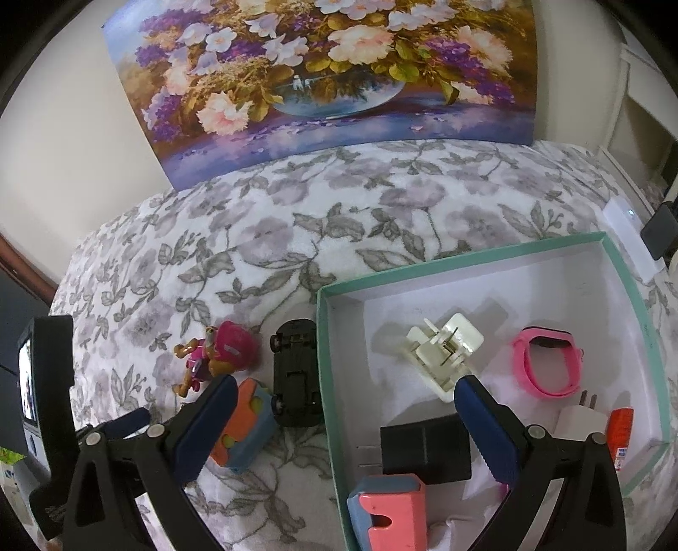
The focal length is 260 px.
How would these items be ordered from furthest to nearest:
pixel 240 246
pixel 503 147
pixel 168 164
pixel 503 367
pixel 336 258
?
pixel 168 164
pixel 503 147
pixel 240 246
pixel 336 258
pixel 503 367

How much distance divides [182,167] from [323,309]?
14.45 inches

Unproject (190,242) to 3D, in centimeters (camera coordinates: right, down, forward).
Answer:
(-19.5, -7.1, 28.6)

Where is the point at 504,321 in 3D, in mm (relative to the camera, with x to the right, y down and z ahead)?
(123, 17, 171)

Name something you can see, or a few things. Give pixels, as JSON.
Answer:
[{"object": "teal box", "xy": [635, 289]}]

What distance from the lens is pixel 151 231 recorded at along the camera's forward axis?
329 millimetres

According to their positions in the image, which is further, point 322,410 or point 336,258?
point 336,258

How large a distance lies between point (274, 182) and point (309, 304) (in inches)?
7.36

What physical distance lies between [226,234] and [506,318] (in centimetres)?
29.2

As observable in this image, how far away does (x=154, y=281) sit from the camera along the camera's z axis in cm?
27.0

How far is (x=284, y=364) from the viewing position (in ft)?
0.556

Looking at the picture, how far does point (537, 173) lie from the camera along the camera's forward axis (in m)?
0.239

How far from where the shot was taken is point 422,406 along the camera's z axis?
158 mm

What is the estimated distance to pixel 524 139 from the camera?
0.856ft

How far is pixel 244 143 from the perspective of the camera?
0.309 meters

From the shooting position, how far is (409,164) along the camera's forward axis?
0.273 metres

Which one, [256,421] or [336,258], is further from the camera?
[336,258]

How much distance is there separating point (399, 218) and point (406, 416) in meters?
0.173
